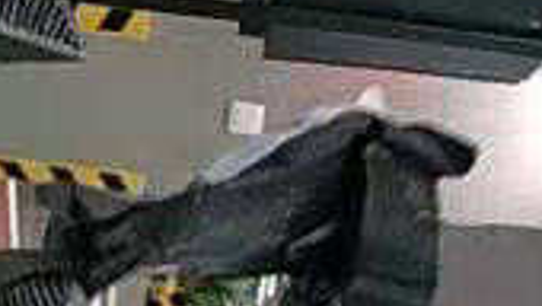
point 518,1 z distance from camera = 168 centimetres
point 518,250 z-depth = 357 centimetres
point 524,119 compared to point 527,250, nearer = point 524,119
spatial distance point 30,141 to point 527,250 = 243 centimetres
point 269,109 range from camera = 253 centimetres
